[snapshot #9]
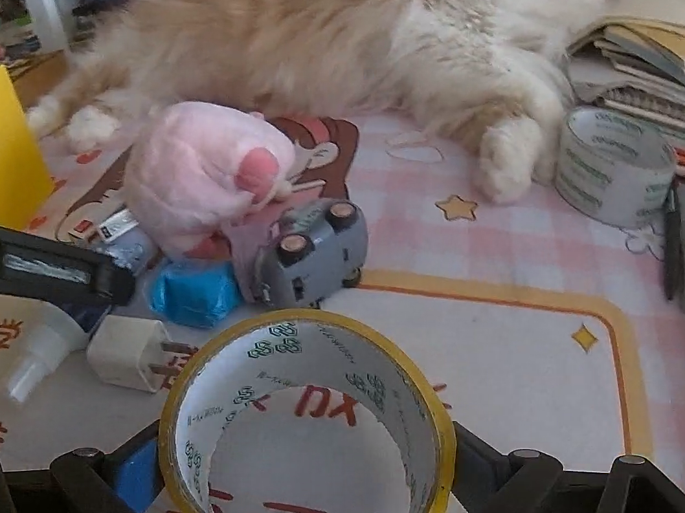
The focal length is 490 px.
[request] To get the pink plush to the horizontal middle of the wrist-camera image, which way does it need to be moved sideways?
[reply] right
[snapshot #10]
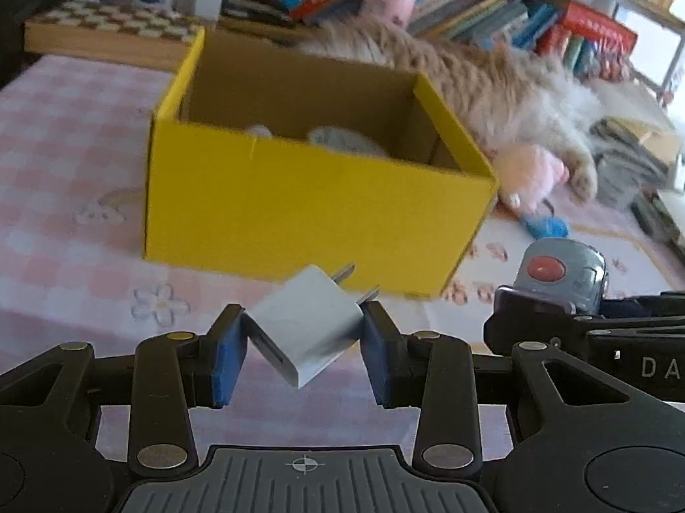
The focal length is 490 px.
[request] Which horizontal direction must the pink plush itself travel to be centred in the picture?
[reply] left
